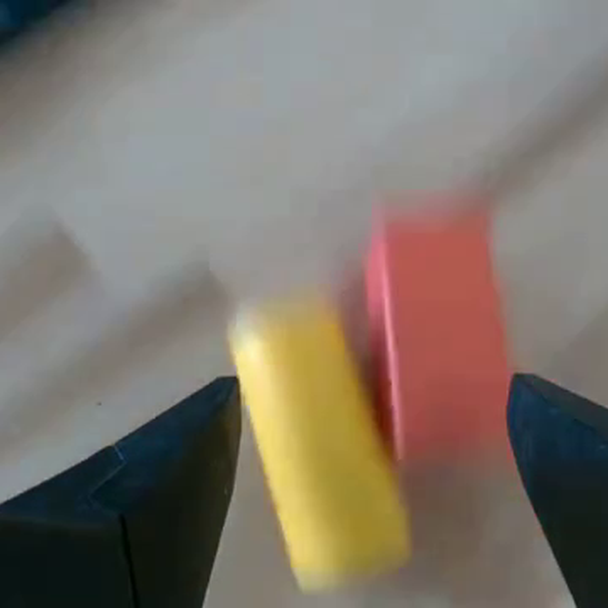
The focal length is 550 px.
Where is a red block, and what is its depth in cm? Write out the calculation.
Pixel: (431, 281)
Opposite edges: (425, 213), (450, 458)
Span in pixels = √((450 − 425)² + (458 − 213)²) = 246 px
Actual span ≈ 6.3 cm
Depth = focal length × actual span ÷ span in pixels = 550 × 6.3 ÷ 246 = 14.1 cm
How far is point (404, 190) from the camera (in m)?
0.181
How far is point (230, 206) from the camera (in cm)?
17.6
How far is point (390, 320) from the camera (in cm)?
13.8
